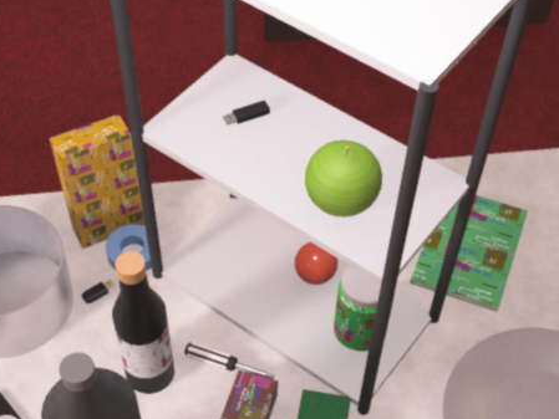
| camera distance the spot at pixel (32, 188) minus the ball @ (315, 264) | 1.1 meters |
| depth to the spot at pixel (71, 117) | 2.4 meters |
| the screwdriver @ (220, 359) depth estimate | 1.1 meters |
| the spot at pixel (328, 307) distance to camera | 1.2 meters |
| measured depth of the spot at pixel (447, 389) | 1.1 meters |
